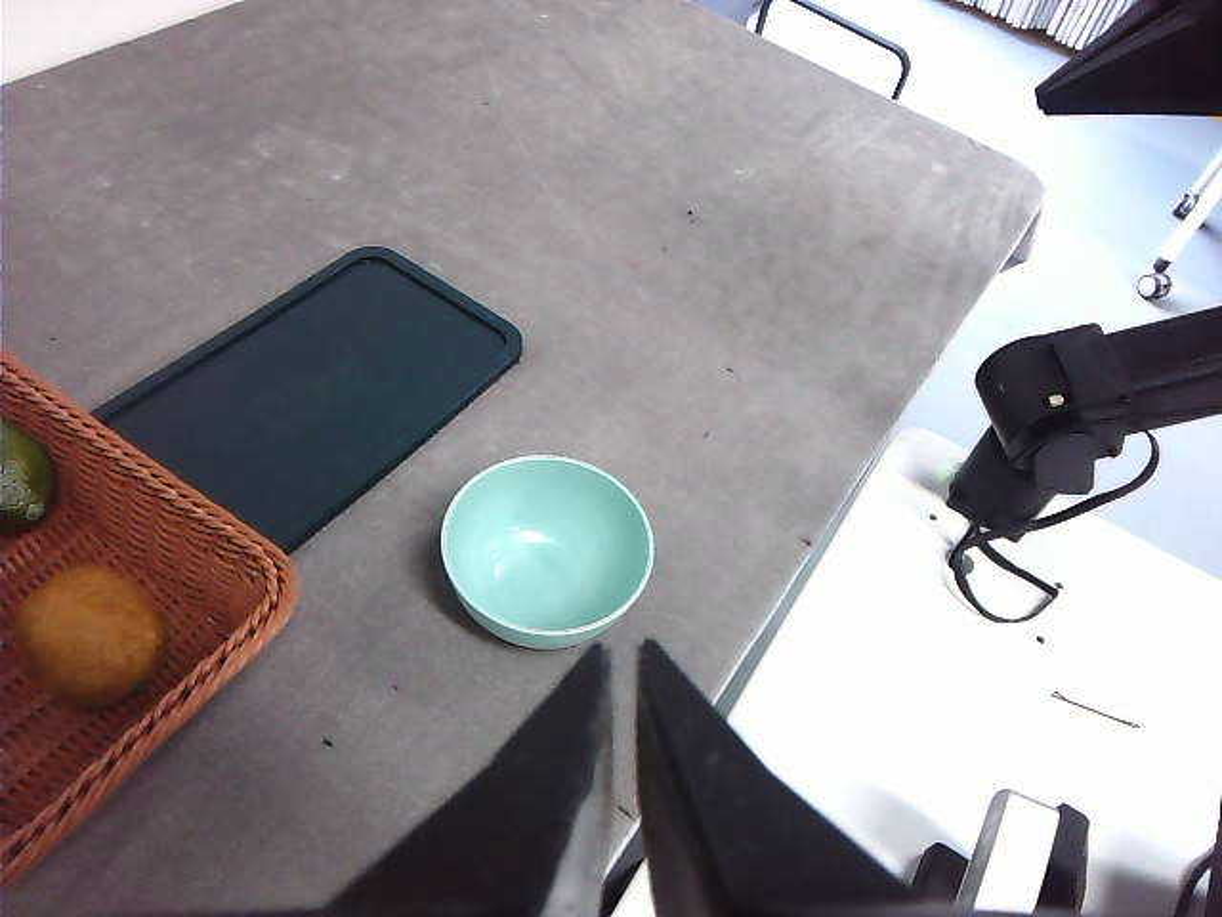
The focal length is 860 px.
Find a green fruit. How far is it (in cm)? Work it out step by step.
Pixel: (27, 469)
Edge pixels: (27, 434), (27, 528)
Size in the image = 528 - 434 = 94 px
True size ≈ 5.0 cm
Depth = focal length * true size / size in the image = 860 * 5.0 / 94 = 45.7 cm
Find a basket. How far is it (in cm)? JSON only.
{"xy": [222, 583], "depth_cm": 46.0}
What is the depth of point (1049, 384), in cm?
51.2
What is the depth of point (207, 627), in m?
0.469
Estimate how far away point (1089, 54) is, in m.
0.400
